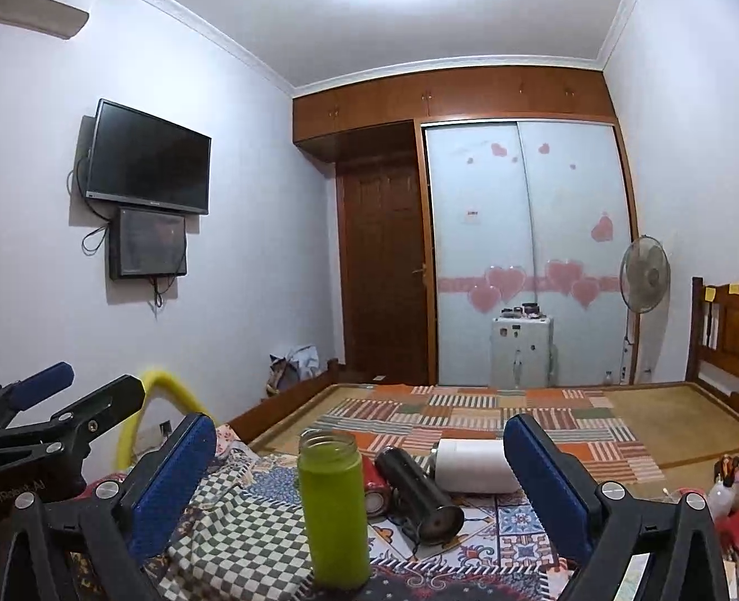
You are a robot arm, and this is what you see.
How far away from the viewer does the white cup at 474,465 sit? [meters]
approximately 0.427 meters
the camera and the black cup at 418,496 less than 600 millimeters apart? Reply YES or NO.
YES
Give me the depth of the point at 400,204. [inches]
approximately 116.1 inches
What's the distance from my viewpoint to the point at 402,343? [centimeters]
approximately 301.9 centimeters
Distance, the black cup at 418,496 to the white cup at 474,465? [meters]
approximately 0.104 meters
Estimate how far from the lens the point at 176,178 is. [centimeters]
approximately 134.3 centimeters
